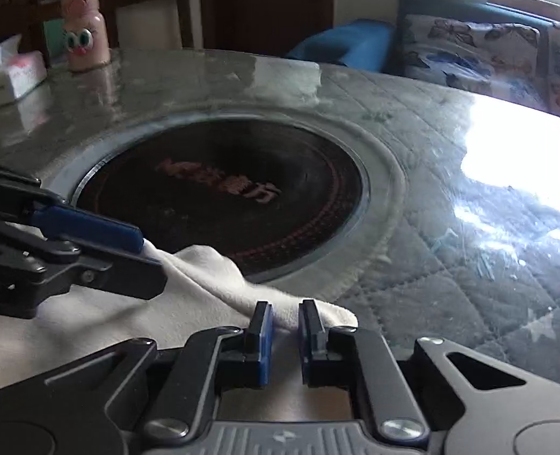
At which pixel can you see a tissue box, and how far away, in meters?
(10, 79), 0.493 meters

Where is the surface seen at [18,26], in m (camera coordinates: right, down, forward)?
(-2.778, -2.097, 3.141)

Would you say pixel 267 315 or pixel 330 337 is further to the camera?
pixel 267 315

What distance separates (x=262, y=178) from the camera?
31.0 cm

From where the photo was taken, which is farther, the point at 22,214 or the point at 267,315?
the point at 22,214

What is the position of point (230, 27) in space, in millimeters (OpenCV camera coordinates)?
(-325, -1298, 2351)

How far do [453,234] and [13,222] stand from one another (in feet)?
0.851

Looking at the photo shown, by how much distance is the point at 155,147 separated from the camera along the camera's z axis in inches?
14.15

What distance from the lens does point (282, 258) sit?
23.6 centimetres

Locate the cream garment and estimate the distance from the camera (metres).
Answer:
[204, 273], 0.189 metres

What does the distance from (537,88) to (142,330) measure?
1.779 meters

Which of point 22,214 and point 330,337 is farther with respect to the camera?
point 22,214

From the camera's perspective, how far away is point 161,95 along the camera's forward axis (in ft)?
1.542

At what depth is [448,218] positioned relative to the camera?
259 mm

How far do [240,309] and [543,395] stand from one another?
0.412 ft

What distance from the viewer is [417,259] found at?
22.8 cm

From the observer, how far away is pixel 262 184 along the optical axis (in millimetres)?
303

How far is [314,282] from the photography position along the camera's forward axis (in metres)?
0.218
